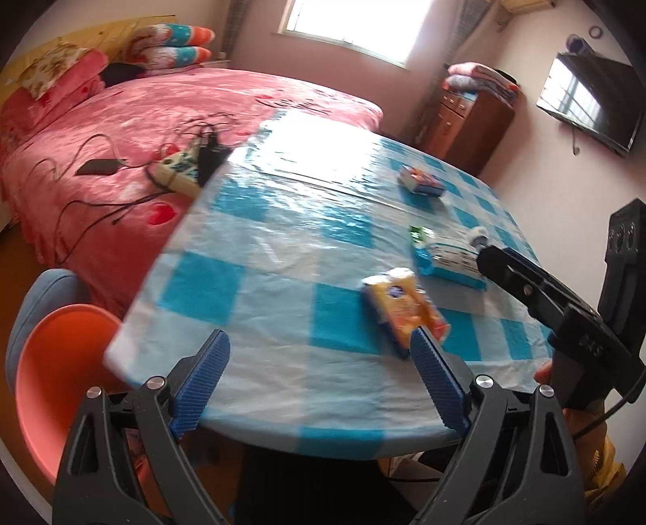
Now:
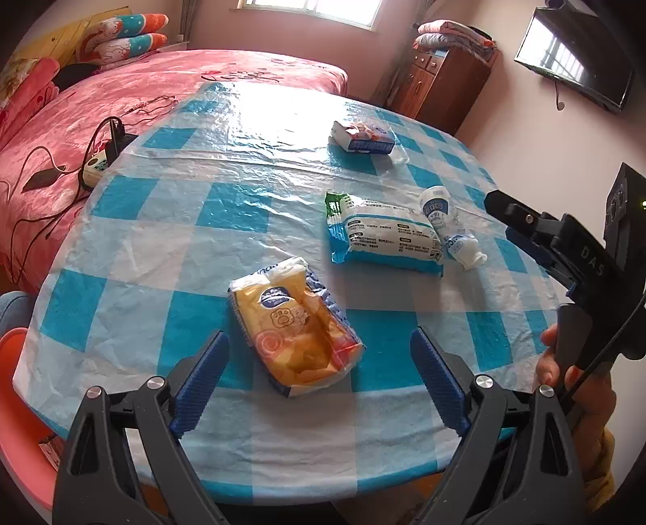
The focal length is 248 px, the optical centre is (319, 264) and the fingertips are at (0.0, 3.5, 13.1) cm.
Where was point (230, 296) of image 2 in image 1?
[365, 289]
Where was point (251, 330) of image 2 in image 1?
[386, 311]
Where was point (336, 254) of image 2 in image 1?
[424, 268]
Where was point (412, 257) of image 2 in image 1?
[468, 276]
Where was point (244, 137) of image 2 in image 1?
[334, 170]
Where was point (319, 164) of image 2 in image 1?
[395, 201]
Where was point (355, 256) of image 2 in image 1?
[436, 271]
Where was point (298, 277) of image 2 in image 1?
[409, 280]
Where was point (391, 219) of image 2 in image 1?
[457, 248]
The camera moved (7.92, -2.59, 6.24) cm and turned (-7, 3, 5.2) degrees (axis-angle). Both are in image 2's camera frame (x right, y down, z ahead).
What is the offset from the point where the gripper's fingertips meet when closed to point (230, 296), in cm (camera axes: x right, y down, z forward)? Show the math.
Match in image 1: (365, 289)
Lens distortion: small
With the camera's turn undone = (365, 289) rotated by (7, -3, -5.2) degrees = (352, 255)
Parallax in x = 352 - 230 = 122 px
Pixels from centre = 352 - 319 = 33 px
Depth = (focal length · move right - pixels from centre · move ahead) / parallax = (248 · 7.92 - 33 · 6.24) / 122 = (1964.16 - 205.92) / 122 = 1758.24 / 122 = 14.4 cm
Right of the camera ≈ -5.4 cm
Down from the camera ≈ 2.0 cm
From the fingertips = (right, down, depth) - fingertips = (-5.4, 2.0, 14.4) - (0.0, 3.5, 13.1) = (-5.4, -1.5, 1.3) cm
Would the fingertips close on that exact spot? no
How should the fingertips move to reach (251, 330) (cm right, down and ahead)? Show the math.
Match in image 1: (386, 311)
Lens distortion: small
With the camera's turn undone = (386, 311) rotated by (7, -3, -5.2) degrees = (374, 274)
Parallax in x = 374 - 251 = 123 px
Pixels from centre = 374 - 319 = 55 px
Depth = (focal length · move right - pixels from centre · move ahead) / parallax = (248 · 7.92 - 55 · 6.24) / 123 = (1964.16 - 343.2) / 123 = 1620.96 / 123 = 13.2 cm
Right of the camera ≈ -3.8 cm
Down from the camera ≈ 3.7 cm
From the fingertips = (right, down, depth) - fingertips = (-3.8, 3.7, 13.2) - (0.0, 3.5, 13.1) = (-3.8, 0.2, 0.1) cm
Would the fingertips close on that exact spot? maybe
